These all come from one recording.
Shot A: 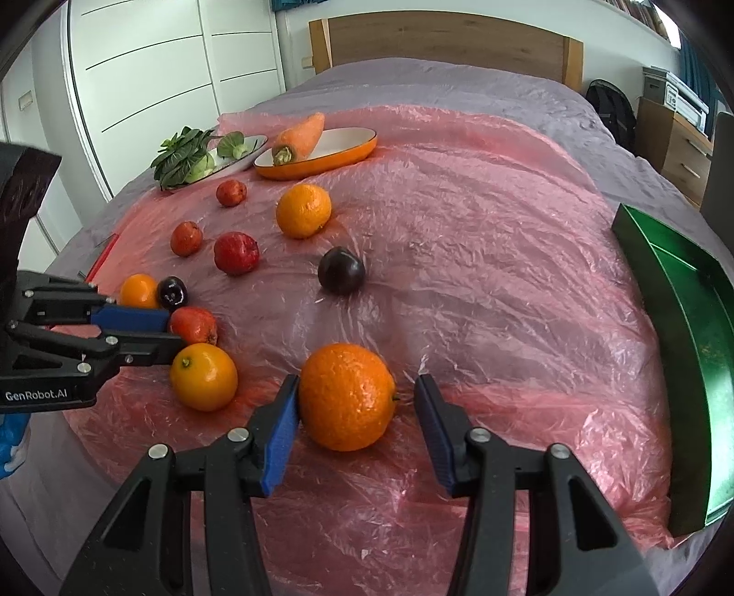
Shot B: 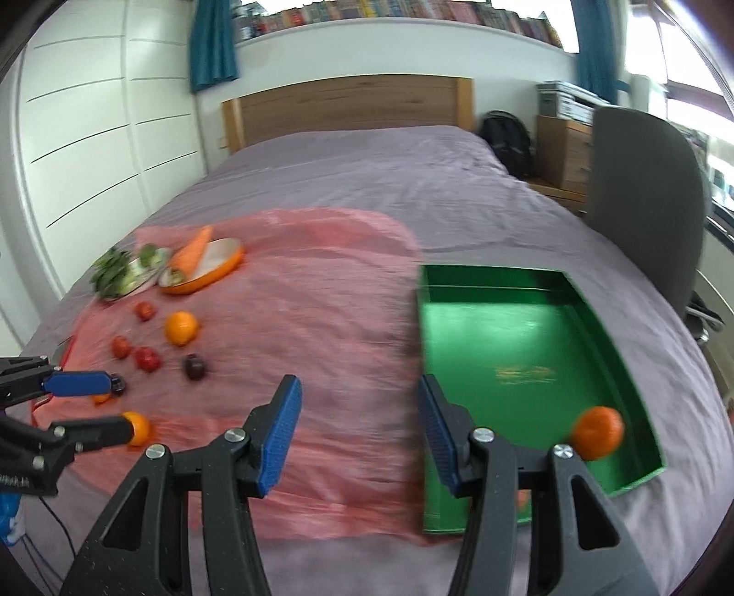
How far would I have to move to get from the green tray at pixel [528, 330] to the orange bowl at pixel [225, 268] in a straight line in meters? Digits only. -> 0.444
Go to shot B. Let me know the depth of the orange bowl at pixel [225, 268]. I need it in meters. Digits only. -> 0.423
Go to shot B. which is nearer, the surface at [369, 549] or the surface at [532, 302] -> surface at [369, 549]
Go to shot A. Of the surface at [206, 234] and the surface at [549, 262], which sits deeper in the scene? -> surface at [206, 234]
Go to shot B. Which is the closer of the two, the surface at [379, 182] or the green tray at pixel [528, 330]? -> green tray at pixel [528, 330]
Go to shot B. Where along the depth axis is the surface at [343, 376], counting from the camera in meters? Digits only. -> 0.247
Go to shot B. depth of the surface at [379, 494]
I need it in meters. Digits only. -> 0.166
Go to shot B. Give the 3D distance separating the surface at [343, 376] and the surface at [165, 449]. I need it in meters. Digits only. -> 0.192
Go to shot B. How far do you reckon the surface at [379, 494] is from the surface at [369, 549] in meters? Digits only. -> 0.043
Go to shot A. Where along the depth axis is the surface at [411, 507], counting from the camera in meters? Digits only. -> 0.084
